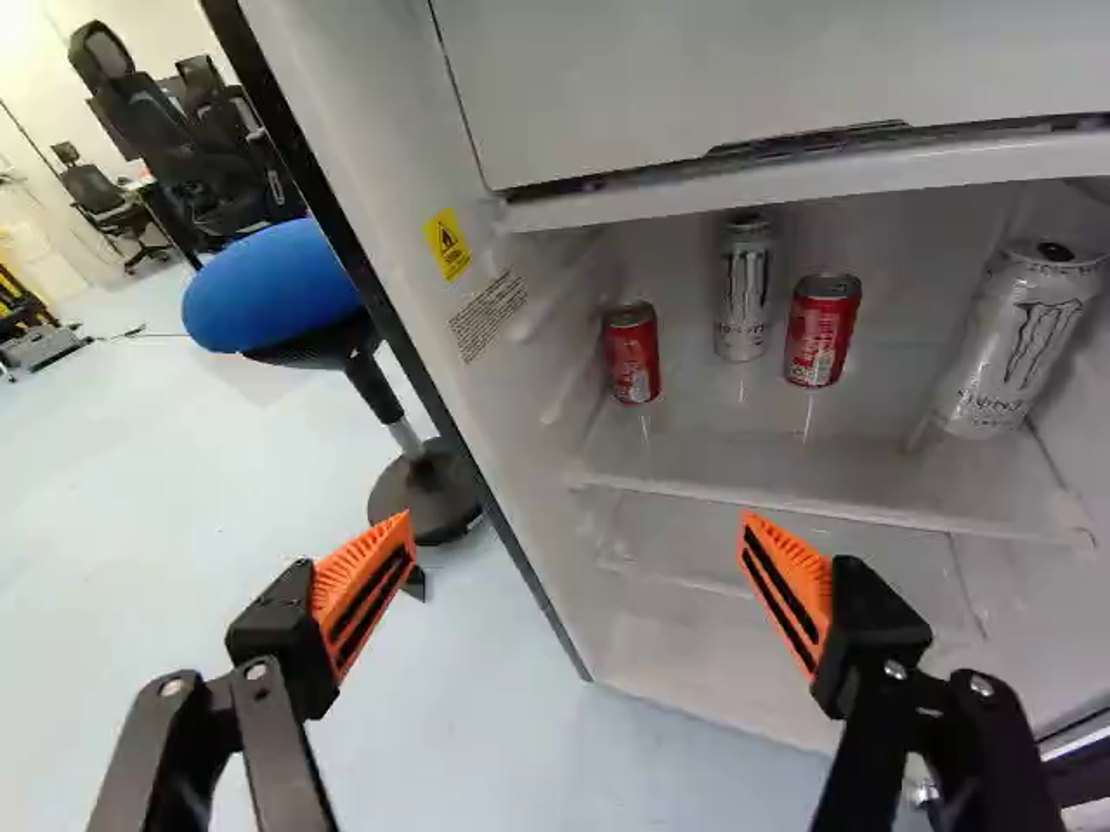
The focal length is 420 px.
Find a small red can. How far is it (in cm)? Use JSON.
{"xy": [633, 356], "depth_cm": 42.9}
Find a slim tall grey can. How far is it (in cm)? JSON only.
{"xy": [744, 286], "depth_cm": 42.9}
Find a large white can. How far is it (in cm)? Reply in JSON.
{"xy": [1022, 338], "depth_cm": 28.4}
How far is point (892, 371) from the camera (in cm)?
49.8
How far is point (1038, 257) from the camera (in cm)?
26.3
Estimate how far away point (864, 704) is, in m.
0.096
